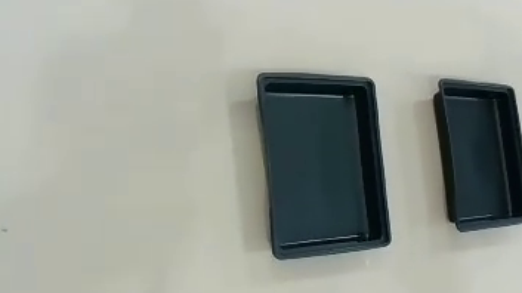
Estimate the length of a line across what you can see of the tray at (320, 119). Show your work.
Actual span ≈ 12.8 cm
Edges: (267, 167), (380, 156)
Apparent span = √((380 - 267)² + (167 - 156)²) = 114 px
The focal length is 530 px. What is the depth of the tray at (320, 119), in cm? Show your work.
Depth = focal length · actual span / apparent span = 530 · 12.8 / 114 = 59.5 cm
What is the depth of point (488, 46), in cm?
71.3
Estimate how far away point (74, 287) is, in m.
0.457
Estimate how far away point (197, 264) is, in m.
0.512
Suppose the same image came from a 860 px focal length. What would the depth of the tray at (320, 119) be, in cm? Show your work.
Depth = focal length · actual span / apparent span = 860 · 12.8 / 114 = 96.6 cm
